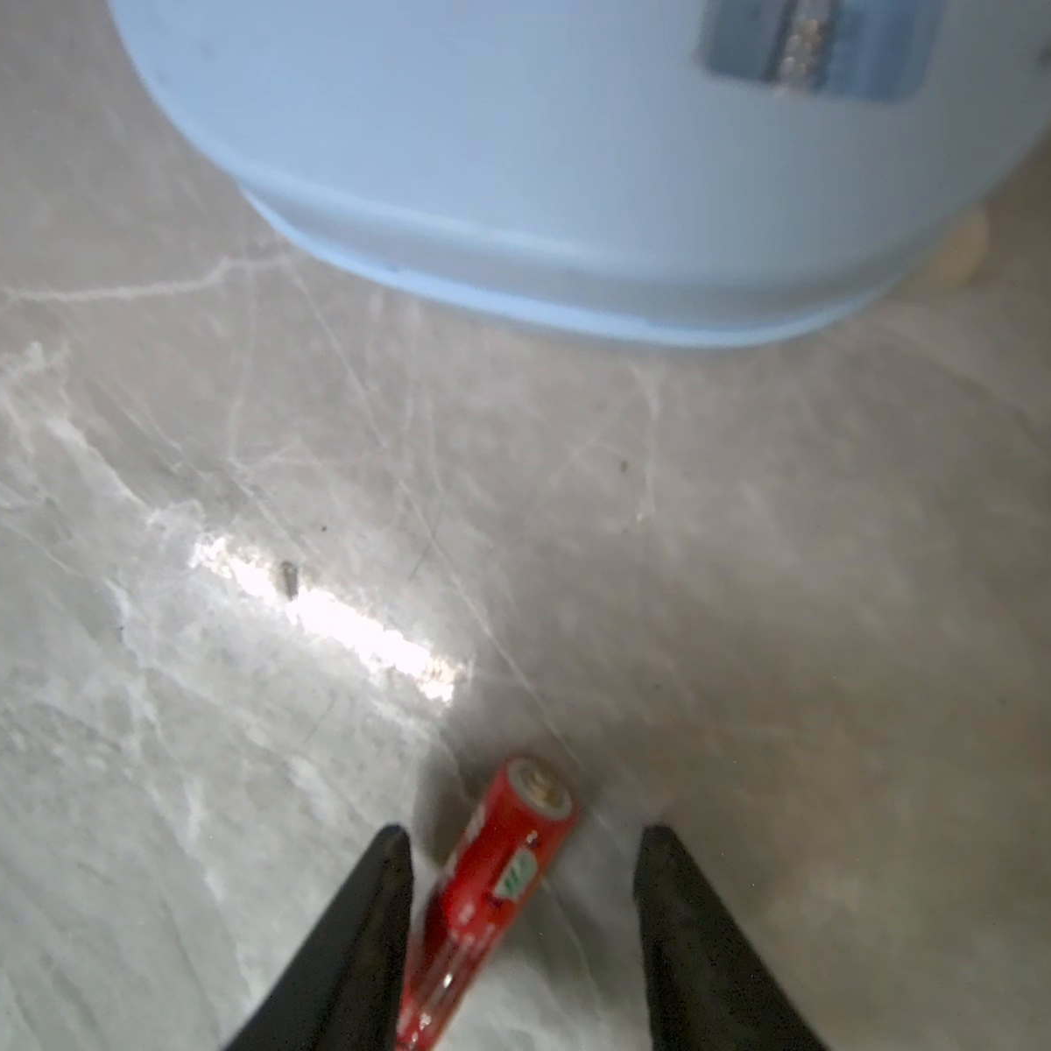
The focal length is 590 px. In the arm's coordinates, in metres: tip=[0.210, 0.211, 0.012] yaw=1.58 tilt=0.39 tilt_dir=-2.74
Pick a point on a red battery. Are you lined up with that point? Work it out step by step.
Red battery: pixel (502, 900)
Spot straight below the gripper: (523, 861)
Error right in the picture: about -0.003 m
Error up in the picture: about -0.004 m
Picture right, in the arm's axes = (cos(yaw), sin(yaw)) = (cos(1.58), sin(1.58)) = (-0.009, 1.000)
Picture up, in the arm's axes = (-sin(yaw), cos(yaw)) = (-1.000, -0.009)
Move = error right * picture right + error up * picture up = -0.003 * (-0.009, 1.000) + (-0.004) * (-1.000, -0.009) = (0.004, -0.003) m
Goal = tip + move = (0.210, 0.211) + (0.004, -0.003) = (0.214, 0.208) m
Distance to move = sqrt(0.004^2 + (-0.003)^2) = 0.005 m
Lined up (within 0.02 m)? 0.005 < 0.02, so yes
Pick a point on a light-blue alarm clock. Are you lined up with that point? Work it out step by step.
Light-blue alarm clock: pixel (591, 163)
Spot straight below the gripper: (523, 861)
Error right in the picture: about 0.011 m
Error up in the picture: about 0.083 m
Picture right, in the arm's axes = (cos(yaw), sin(yaw)) = (cos(1.58), sin(1.58)) = (-0.009, 1.000)
Picture up, in the arm's axes = (-sin(yaw), cos(yaw)) = (-1.000, -0.009)
Move = error right * picture right + error up * picture up = 0.011 * (-0.009, 1.000) + 0.083 * (-1.000, -0.009) = (-0.083, 0.010) m
Goal = tip + move = (0.210, 0.211) + (-0.083, 0.010) = (0.127, 0.221) m
Distance to move = sqrt((-0.083)^2 + 0.010^2) = 0.084 m
Lined up (within 0.02 m)? 0.084 >= 0.02, so no
